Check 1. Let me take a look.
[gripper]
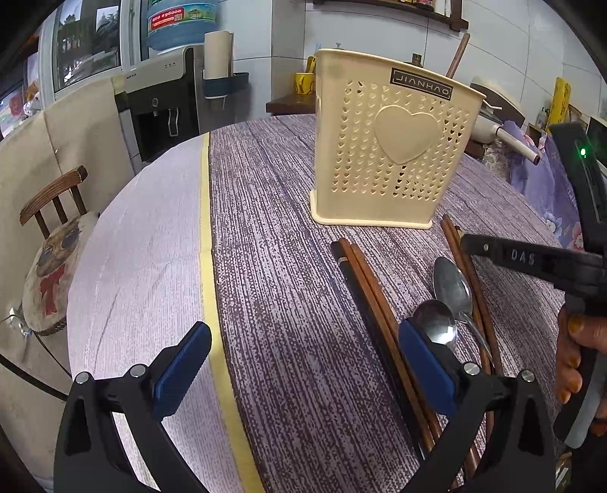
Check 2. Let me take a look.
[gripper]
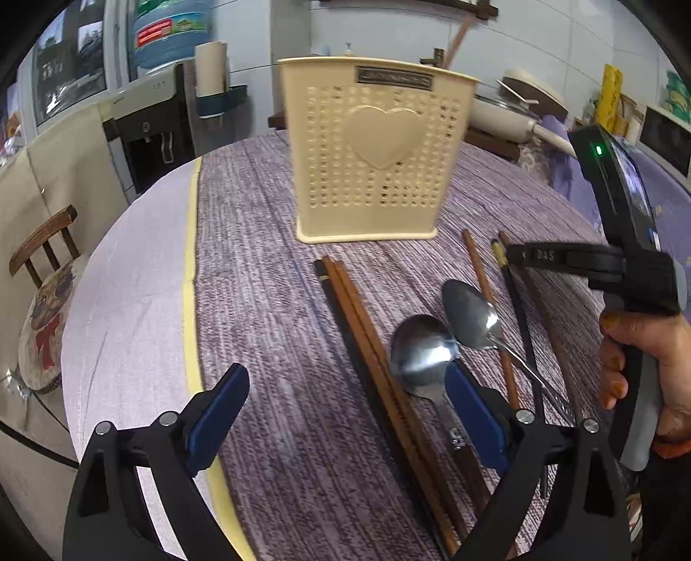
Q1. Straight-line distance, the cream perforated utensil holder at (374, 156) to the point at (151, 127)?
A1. approximately 78.0 centimeters

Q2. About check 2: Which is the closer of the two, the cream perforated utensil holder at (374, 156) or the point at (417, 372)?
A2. the point at (417, 372)

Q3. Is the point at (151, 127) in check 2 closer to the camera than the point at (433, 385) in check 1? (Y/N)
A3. N

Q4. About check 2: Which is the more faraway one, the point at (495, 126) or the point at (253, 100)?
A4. the point at (253, 100)

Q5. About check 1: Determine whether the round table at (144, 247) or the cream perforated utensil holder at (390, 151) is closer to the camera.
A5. the cream perforated utensil holder

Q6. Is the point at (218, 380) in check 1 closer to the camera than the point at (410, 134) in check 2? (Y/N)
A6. Y

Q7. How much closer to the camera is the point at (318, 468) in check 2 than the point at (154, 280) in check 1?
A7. 5.2 centimeters

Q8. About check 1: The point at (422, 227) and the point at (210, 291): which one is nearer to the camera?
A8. the point at (210, 291)

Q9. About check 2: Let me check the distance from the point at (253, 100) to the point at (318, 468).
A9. approximately 97.9 centimeters

